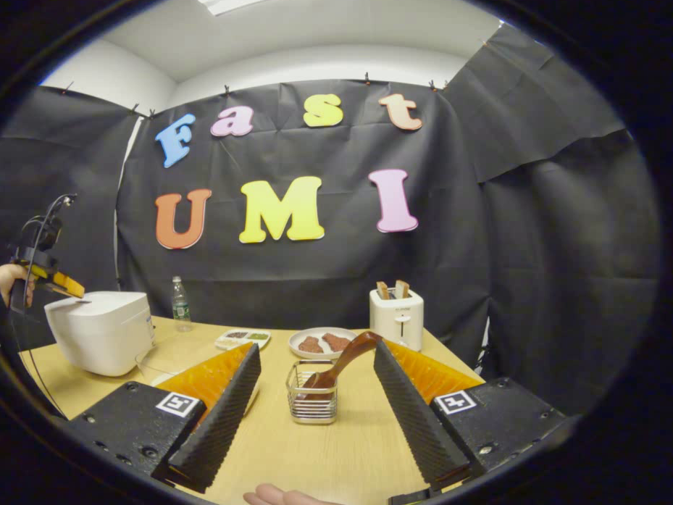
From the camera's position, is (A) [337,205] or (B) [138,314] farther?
(A) [337,205]

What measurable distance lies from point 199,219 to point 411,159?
100.7cm

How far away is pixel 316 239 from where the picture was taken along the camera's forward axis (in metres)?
0.923

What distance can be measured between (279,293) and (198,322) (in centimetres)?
42.2

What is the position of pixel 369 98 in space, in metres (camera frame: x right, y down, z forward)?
(0.206, -0.950, 0.995)

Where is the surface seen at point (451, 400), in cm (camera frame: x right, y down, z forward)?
(4.5, 6.2, 6.2)

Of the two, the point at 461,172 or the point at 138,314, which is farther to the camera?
the point at 461,172

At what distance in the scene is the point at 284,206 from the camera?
0.946 meters

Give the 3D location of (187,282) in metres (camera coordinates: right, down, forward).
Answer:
(-0.662, 0.150, 0.869)

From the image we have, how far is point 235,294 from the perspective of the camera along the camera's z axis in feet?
2.935

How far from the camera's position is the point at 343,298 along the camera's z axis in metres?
0.901

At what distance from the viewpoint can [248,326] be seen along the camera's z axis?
89.1cm

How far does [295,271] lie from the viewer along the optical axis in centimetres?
90.8

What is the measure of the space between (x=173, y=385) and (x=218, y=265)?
93.4cm

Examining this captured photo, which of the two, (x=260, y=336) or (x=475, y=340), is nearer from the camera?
(x=260, y=336)

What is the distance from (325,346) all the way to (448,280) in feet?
2.012

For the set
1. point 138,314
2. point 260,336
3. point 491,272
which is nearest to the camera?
point 138,314

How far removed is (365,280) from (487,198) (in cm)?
70.3

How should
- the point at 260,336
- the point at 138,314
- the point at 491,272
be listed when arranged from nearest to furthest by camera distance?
the point at 138,314
the point at 260,336
the point at 491,272

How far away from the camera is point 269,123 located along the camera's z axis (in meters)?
0.968

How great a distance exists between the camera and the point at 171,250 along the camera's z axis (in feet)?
2.806

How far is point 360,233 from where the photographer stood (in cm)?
91.4

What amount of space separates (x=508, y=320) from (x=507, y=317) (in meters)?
0.017
